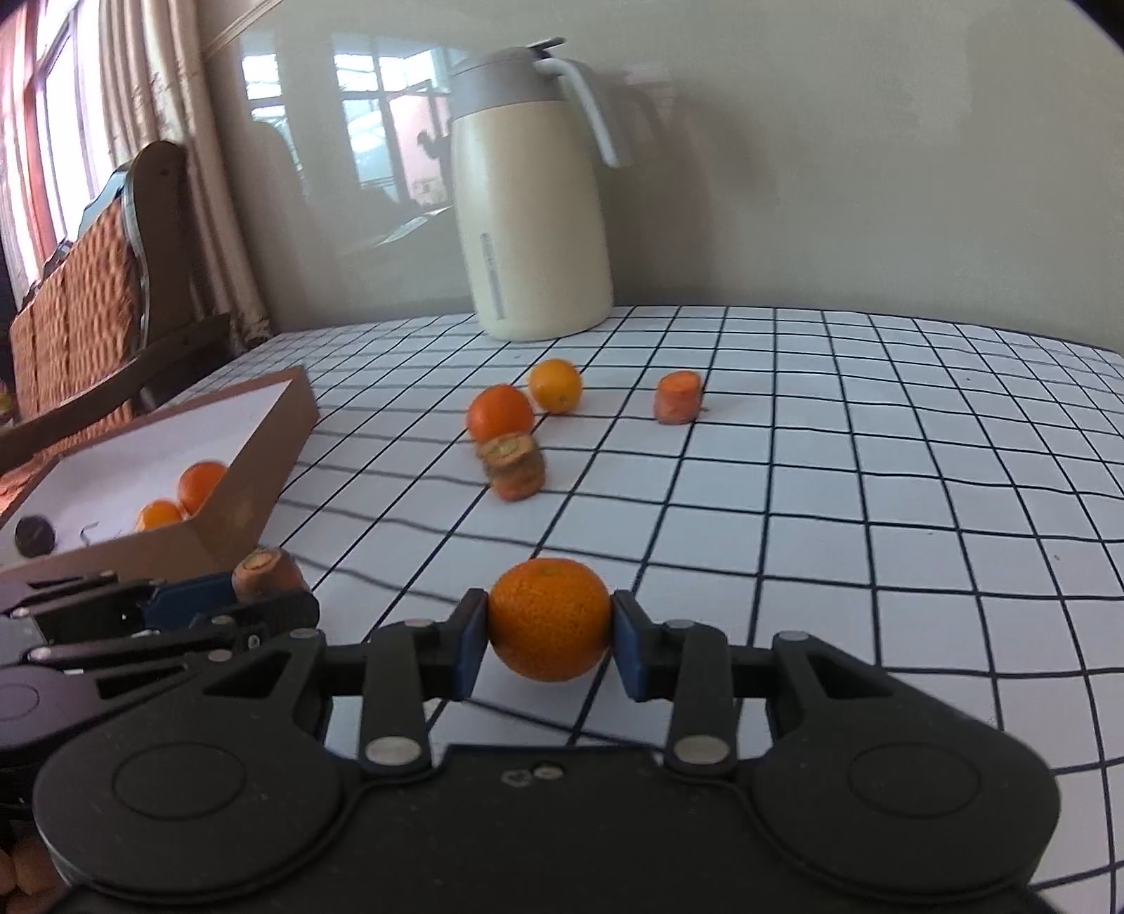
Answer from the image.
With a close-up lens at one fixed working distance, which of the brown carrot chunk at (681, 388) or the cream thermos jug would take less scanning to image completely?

The brown carrot chunk.

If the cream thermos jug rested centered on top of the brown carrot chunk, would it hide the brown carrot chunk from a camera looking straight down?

Yes.

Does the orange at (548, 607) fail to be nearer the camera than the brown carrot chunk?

No.

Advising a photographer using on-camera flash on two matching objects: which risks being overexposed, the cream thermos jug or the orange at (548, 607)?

The orange.

